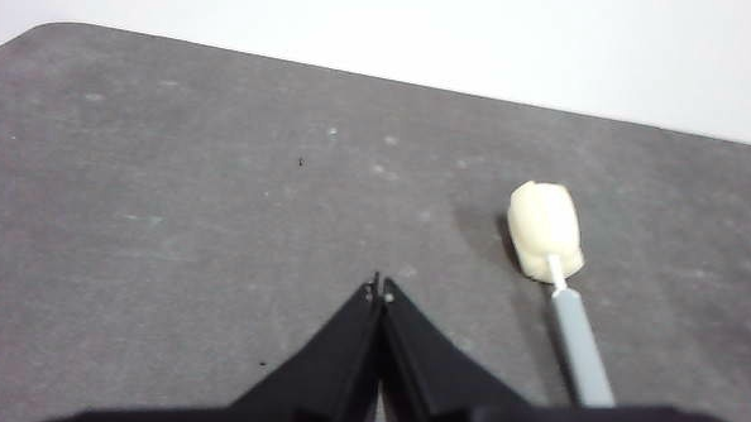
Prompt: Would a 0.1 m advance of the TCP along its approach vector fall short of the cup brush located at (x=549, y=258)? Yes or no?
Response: Yes

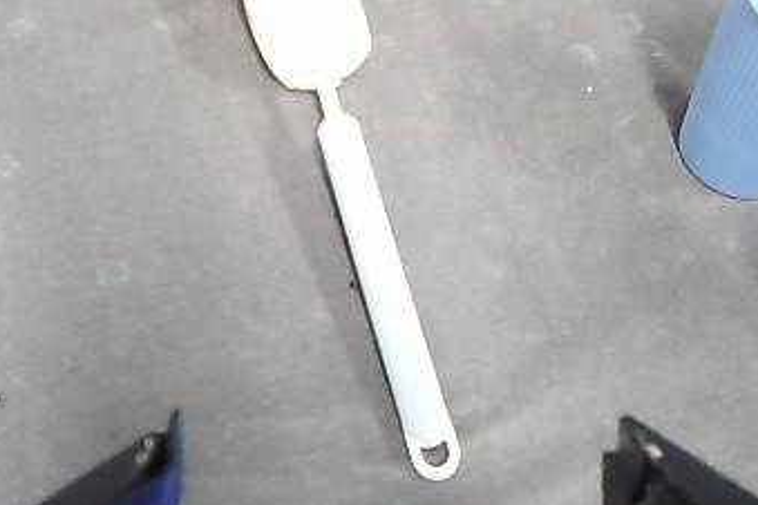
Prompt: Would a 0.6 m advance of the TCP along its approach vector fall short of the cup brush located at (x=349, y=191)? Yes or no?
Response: No

